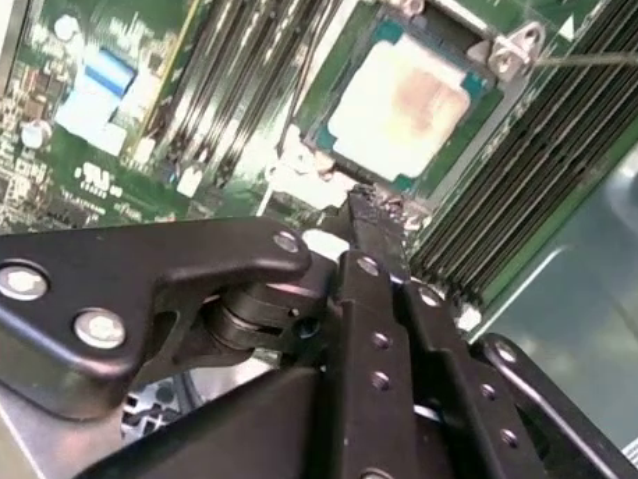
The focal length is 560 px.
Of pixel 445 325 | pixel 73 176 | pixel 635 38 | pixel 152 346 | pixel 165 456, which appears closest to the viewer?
pixel 165 456

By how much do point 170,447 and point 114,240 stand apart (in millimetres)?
38

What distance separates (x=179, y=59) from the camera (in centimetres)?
19.6

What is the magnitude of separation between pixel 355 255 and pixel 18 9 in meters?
0.161

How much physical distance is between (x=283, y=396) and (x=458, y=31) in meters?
0.166

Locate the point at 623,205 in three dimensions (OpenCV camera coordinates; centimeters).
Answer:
(12.0, -1.3, 21.7)

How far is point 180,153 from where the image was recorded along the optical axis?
0.217 metres

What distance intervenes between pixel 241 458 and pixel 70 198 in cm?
20.4

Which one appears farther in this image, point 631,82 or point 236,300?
point 631,82

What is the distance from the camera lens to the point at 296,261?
4.35 inches

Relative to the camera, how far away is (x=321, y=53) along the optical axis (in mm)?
206

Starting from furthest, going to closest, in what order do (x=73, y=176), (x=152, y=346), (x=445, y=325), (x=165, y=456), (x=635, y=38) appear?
1. (x=73, y=176)
2. (x=635, y=38)
3. (x=445, y=325)
4. (x=152, y=346)
5. (x=165, y=456)

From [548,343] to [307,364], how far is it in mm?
147

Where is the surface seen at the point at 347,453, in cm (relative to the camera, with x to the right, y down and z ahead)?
(0.3, 2.5, 6.4)

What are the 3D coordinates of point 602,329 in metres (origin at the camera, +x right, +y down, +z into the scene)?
(0.101, 0.032, 0.195)

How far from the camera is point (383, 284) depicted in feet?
0.390

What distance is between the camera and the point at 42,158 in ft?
0.755

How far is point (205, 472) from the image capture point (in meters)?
0.061

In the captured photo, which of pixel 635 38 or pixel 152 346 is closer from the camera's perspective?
pixel 152 346

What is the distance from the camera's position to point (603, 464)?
0.095m

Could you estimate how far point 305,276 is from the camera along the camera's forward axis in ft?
0.385

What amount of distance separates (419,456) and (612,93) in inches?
7.26

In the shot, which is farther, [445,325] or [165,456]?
[445,325]
